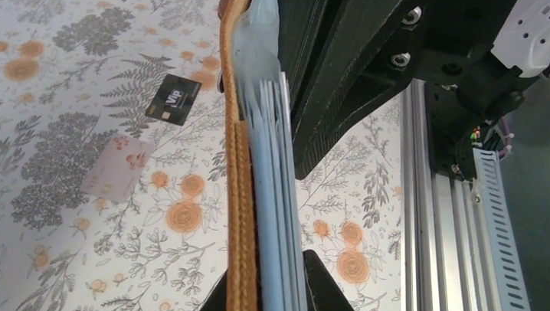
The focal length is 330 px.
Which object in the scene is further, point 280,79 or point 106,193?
point 106,193

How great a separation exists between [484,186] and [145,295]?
48.0 cm

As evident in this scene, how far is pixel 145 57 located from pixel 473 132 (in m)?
0.537

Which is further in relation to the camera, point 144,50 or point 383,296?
point 144,50

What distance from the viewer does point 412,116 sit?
1.810 feet

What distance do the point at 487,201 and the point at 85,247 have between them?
1.721 ft

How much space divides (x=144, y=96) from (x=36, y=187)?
17.2cm

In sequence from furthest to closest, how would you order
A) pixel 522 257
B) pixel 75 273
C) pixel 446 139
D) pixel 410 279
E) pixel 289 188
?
1. pixel 446 139
2. pixel 522 257
3. pixel 410 279
4. pixel 75 273
5. pixel 289 188

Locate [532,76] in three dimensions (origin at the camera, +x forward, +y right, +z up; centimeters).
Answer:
(40.0, 31.4, 9.7)

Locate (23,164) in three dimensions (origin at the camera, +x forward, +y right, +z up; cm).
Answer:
(36.8, -28.4, -1.0)

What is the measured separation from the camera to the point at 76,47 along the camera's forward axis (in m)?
0.475

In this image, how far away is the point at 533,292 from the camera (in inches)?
16.45

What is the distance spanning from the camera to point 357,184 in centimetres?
45.4

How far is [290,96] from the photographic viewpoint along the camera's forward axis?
4.07 inches

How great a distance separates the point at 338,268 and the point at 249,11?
0.343 m

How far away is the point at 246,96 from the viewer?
8.7 centimetres

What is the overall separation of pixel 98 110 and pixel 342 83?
0.413 metres

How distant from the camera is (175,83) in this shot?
0.479m

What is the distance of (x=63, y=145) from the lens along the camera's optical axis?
391 millimetres

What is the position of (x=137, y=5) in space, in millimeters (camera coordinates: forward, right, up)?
(551, -233, 254)

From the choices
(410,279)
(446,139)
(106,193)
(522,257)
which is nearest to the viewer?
(106,193)

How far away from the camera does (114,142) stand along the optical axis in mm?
407
